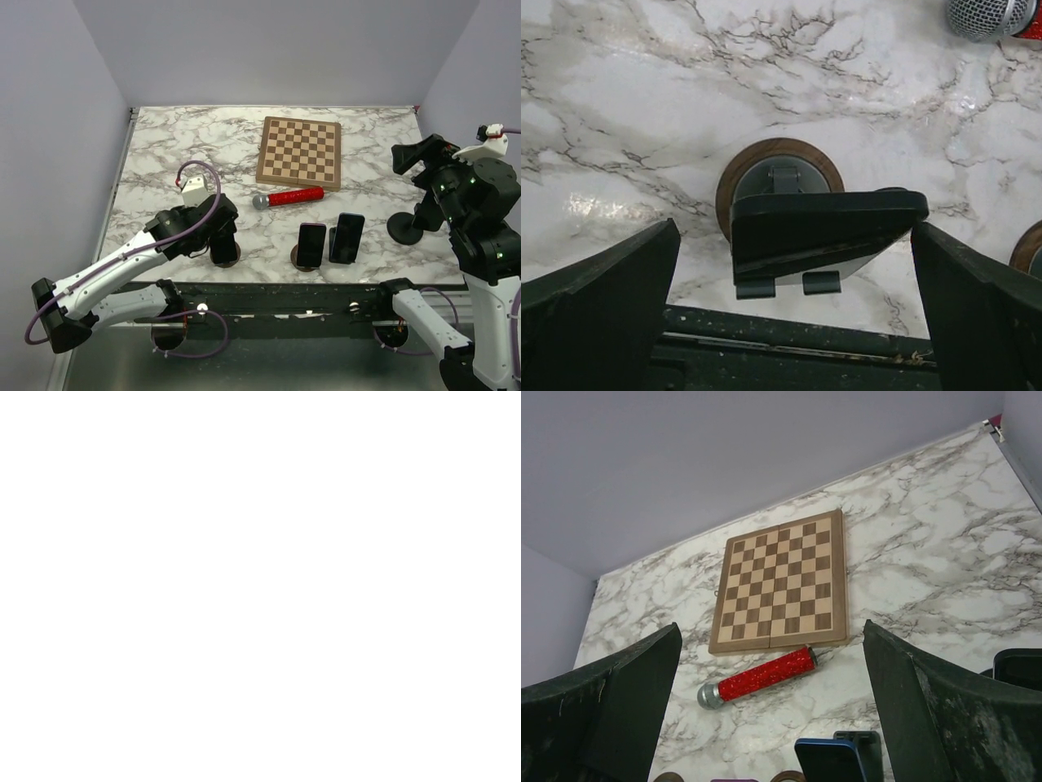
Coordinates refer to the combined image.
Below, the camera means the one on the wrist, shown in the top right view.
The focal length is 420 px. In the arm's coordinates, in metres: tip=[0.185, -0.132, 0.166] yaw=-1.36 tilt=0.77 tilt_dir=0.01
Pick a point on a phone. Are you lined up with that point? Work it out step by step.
Phone: at (840, 219)
Spot straight below the gripper: (793, 232)
Error right in the image ≈ 0.015 m
Error up in the image ≈ 0.006 m
Image right, in the arm's axes = (cos(yaw), sin(yaw)) = (cos(-1.36), sin(-1.36)) = (0.209, -0.978)
Image up, in the arm's axes = (-sin(yaw), cos(yaw)) = (0.978, 0.209)
Move = error right × image right + error up × image up = 0.015 × (0.209, -0.978) + 0.006 × (0.978, 0.209) = (0.009, -0.013) m
Target = tip + move = (0.185, -0.132) + (0.009, -0.013) = (0.194, -0.145) m
Distance to move = √(0.009² + (-0.013)²) = 0.016 m
Lined up (within 0.02 m)? 0.016 < 0.02, so yes
